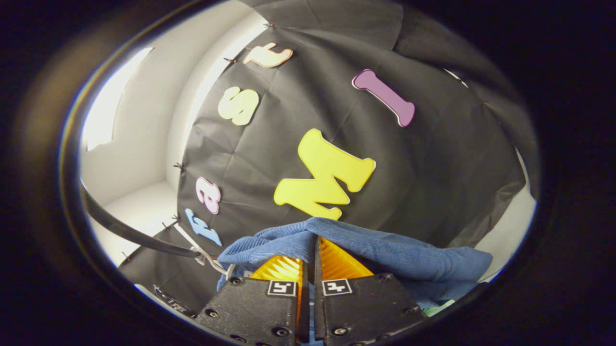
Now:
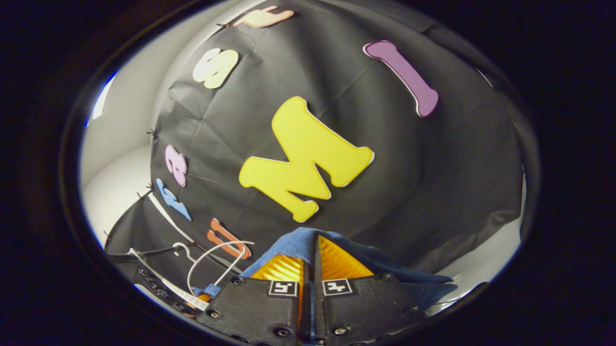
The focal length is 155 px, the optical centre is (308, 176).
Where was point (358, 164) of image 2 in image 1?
[365, 172]
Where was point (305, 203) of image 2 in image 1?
[330, 210]
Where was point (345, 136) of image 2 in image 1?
[352, 152]
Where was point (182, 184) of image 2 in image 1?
[214, 212]
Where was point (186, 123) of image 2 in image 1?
[218, 156]
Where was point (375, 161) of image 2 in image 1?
[377, 167]
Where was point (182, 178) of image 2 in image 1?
[215, 206]
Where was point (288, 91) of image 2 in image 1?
[305, 125]
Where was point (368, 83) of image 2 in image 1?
[360, 111]
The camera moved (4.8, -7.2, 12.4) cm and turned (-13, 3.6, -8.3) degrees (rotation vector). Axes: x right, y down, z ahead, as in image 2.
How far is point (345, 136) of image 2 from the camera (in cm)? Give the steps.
Match in image 1: (352, 152)
Lens distortion: too large to triangulate
Depth ~ 37.8 cm
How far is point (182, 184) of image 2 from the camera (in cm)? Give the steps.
Match in image 1: (214, 212)
Lens distortion: too large to triangulate
Depth ~ 56.8 cm
